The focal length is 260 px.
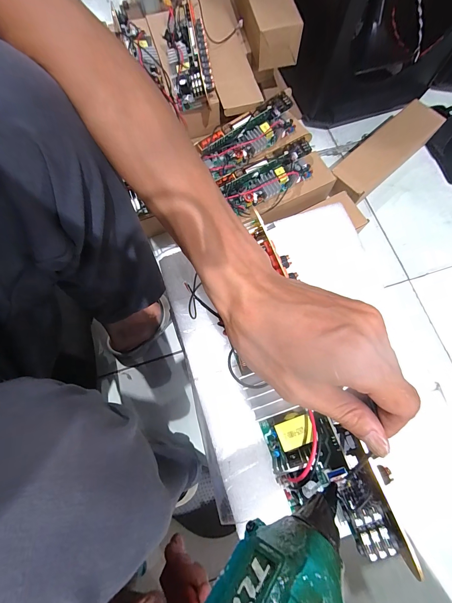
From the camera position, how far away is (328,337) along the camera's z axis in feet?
0.435

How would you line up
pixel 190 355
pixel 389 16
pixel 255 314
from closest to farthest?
pixel 255 314, pixel 190 355, pixel 389 16

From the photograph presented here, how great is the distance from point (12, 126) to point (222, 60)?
67.6 centimetres

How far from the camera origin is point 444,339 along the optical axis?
58.1 cm

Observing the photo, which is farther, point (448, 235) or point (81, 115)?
point (448, 235)

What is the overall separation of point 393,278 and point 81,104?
2.142 feet

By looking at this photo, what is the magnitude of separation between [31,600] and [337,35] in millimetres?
882

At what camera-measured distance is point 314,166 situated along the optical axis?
61.2cm

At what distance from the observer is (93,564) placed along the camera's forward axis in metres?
0.094

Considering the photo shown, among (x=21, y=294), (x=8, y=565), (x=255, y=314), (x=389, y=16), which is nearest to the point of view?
(x=8, y=565)

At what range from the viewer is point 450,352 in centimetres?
57.1

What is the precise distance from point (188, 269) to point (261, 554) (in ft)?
0.747

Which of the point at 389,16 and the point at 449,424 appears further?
the point at 389,16

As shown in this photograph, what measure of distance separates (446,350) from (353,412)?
0.588 meters

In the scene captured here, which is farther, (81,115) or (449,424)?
(449,424)

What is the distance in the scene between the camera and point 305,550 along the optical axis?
14.2 centimetres

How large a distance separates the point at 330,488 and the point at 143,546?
126mm

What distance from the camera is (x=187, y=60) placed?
548mm

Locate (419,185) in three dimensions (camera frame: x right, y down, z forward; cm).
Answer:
(49.3, -29.6, 67.3)

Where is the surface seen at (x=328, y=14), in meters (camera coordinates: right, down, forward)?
(0.211, -0.590, 0.544)

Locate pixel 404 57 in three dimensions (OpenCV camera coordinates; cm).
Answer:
(44.4, -60.6, 65.7)

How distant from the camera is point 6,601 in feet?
0.253

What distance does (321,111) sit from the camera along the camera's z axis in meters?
0.709
